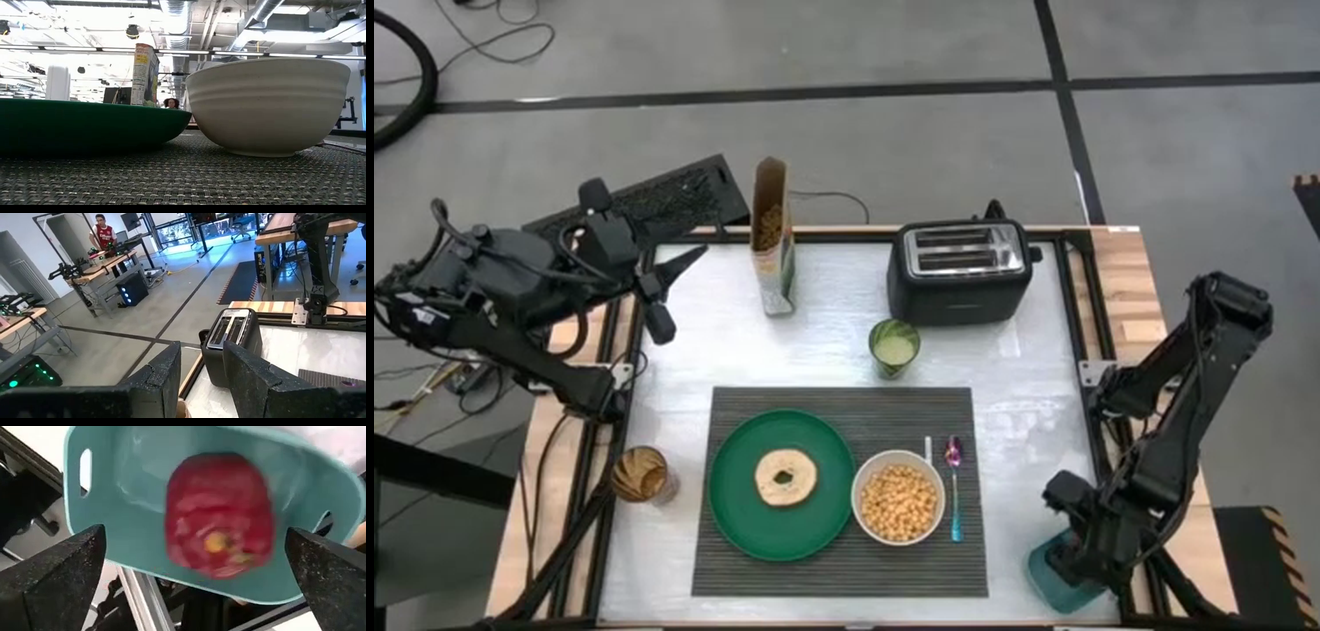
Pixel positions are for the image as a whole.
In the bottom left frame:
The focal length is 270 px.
end effector tip to the red apple at 219,523 distance: 4.8 centimeters
TCP to the teal square container at 127,464 along tool axis: 11.9 centimeters
the teal square container at 127,464 left or right of hand: left
